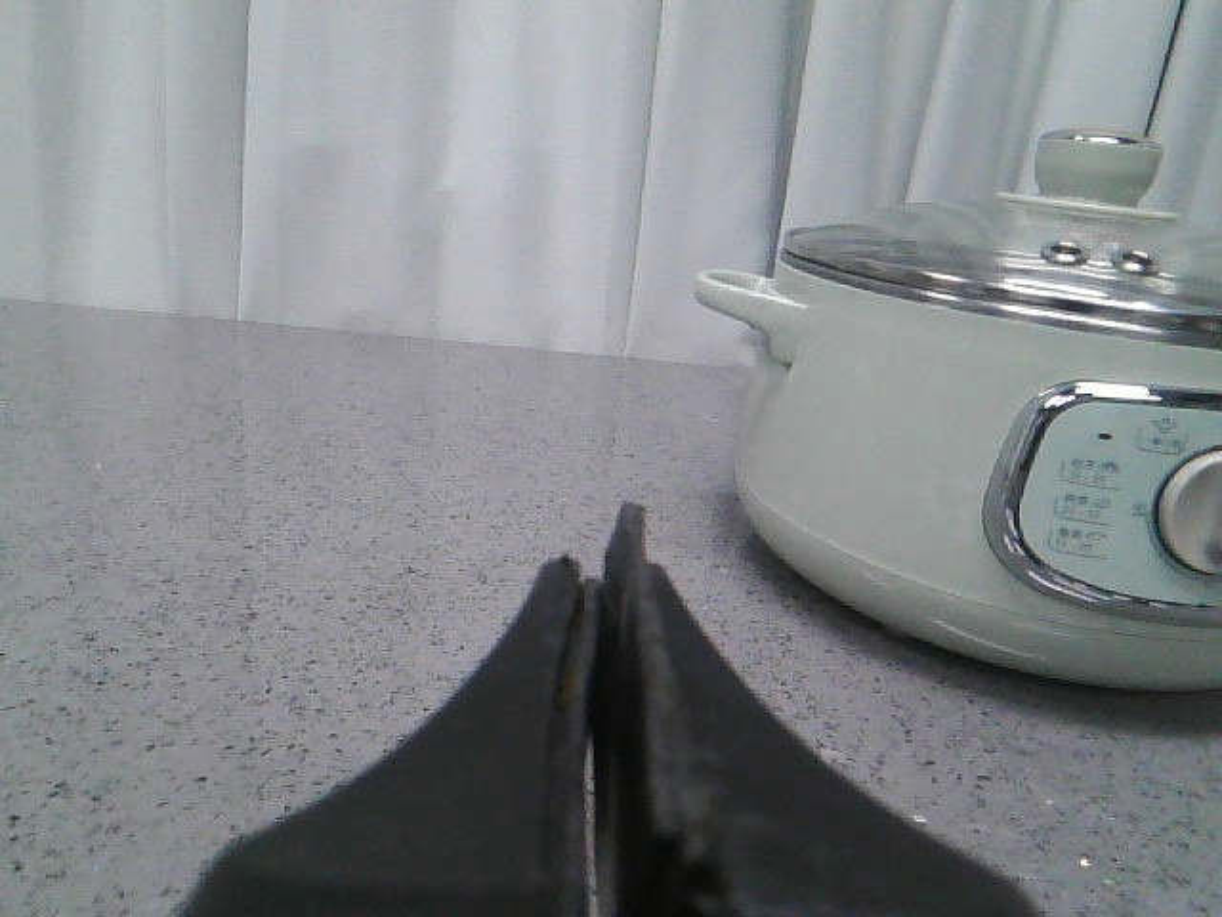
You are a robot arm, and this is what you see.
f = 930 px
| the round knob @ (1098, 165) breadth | 27 mm |
